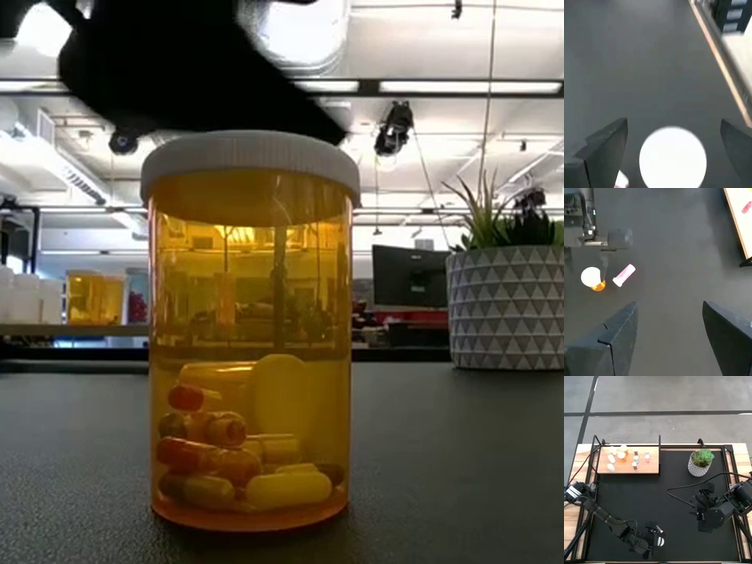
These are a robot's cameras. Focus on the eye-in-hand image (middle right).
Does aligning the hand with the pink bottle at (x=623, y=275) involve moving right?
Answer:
No.
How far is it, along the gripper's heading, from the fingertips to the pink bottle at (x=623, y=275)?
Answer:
12.8 inches along the approach axis.
